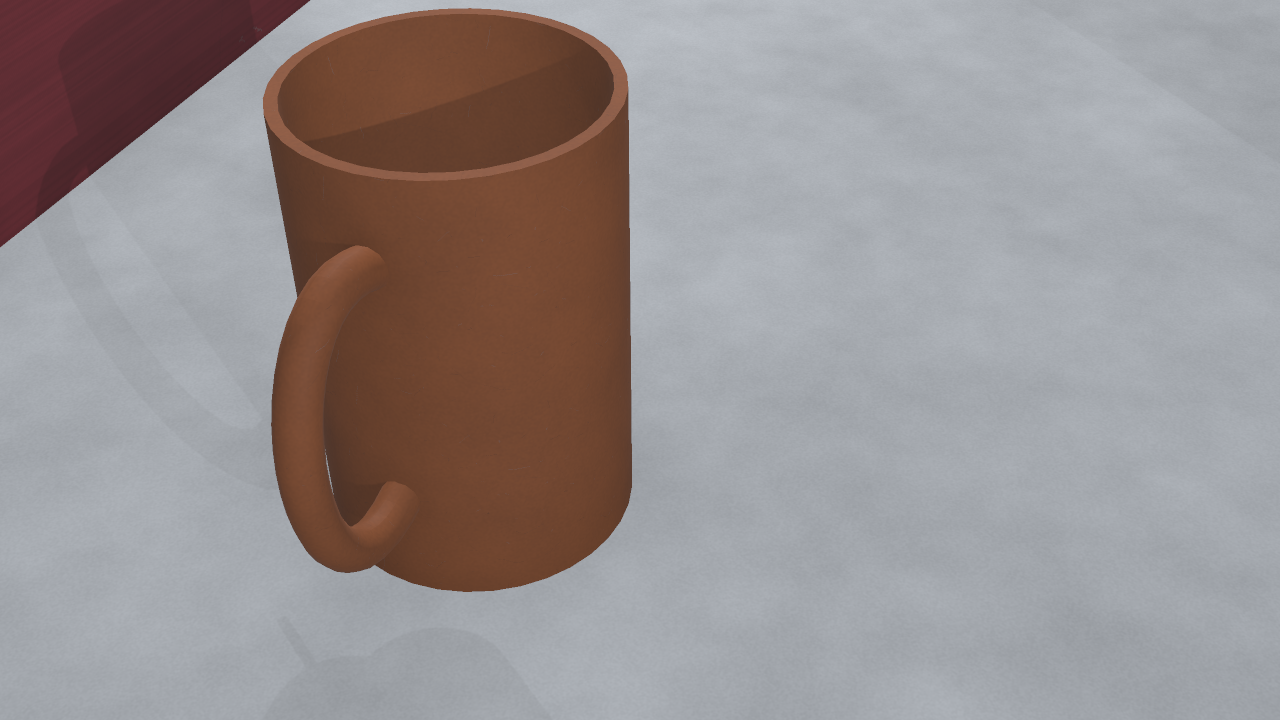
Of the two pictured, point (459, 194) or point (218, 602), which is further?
point (218, 602)

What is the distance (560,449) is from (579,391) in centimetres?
1.5

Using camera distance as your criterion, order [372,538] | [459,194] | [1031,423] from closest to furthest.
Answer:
[459,194] < [372,538] < [1031,423]

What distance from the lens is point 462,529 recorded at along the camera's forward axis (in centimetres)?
33.7

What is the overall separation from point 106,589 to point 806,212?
0.813 feet

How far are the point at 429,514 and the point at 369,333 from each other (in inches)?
2.00

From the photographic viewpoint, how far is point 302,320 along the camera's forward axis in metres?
0.276

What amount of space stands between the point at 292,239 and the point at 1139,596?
213mm

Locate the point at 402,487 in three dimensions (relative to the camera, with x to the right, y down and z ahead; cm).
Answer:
(-5.4, 2.9, 33.1)

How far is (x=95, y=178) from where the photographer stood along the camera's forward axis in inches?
19.67

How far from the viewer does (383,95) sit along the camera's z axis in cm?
34.3

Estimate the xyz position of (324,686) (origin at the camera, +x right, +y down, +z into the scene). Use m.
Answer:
(-0.071, 0.073, 0.327)

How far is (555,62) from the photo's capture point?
336 millimetres

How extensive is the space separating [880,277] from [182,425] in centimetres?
21.1

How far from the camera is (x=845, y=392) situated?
0.408 metres

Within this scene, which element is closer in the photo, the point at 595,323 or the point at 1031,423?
the point at 595,323

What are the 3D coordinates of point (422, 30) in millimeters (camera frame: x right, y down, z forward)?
(-50, -76, 338)

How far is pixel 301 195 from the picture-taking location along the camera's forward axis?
0.294 metres

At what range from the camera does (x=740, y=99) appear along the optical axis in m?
0.542

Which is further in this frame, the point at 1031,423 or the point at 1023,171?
the point at 1023,171

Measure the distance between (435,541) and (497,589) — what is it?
0.83 inches

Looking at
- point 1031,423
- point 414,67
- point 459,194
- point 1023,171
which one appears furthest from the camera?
point 1023,171

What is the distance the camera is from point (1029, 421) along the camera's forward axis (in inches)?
15.67
